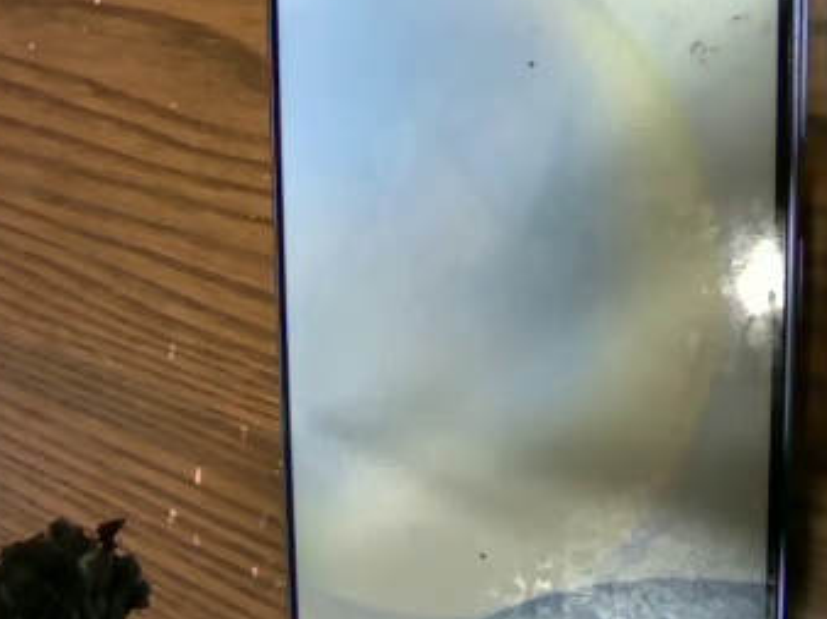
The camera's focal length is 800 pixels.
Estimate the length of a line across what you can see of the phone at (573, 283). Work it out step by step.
Real span ~ 7.9 cm
Edges: (282, 283), (801, 283)
Apparent span = 801 - 282 = 519 px
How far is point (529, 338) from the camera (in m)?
0.113
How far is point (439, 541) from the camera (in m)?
0.122
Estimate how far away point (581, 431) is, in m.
0.111
